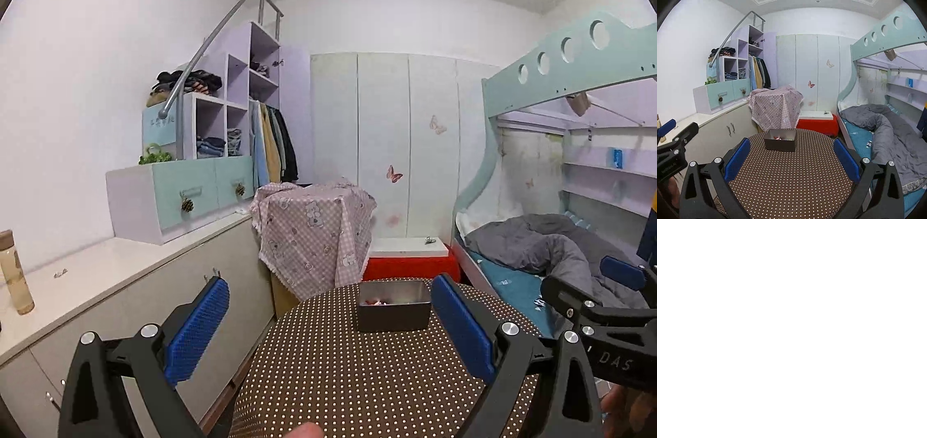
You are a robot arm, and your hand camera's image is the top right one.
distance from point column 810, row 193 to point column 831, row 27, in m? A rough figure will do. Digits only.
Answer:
2.20
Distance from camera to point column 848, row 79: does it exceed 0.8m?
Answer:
Yes
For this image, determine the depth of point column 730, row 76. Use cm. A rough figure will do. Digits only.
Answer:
100
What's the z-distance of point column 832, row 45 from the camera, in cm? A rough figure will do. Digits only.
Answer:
148
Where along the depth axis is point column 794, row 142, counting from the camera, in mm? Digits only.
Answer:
432
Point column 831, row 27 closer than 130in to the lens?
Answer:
Yes
